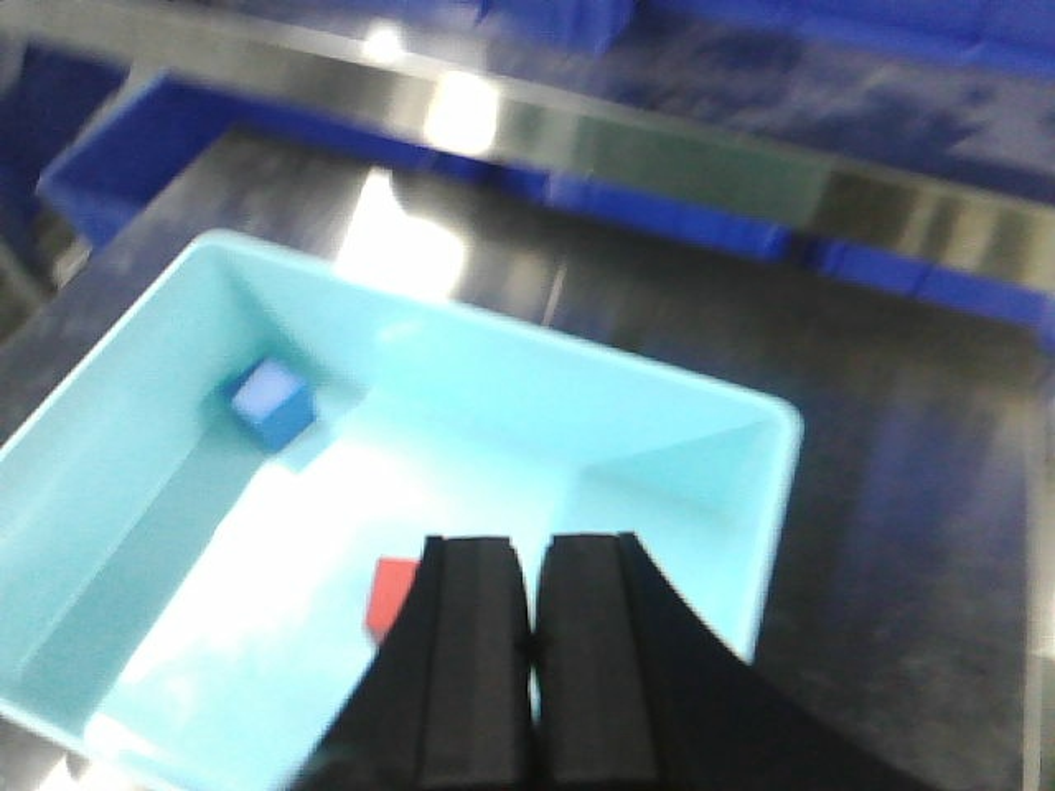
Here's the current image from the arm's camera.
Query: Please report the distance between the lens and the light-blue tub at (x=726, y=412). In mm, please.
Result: Depth: 383 mm.
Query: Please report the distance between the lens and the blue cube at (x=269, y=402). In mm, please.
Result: Depth: 458 mm.
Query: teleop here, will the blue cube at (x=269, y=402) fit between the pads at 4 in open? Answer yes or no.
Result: yes
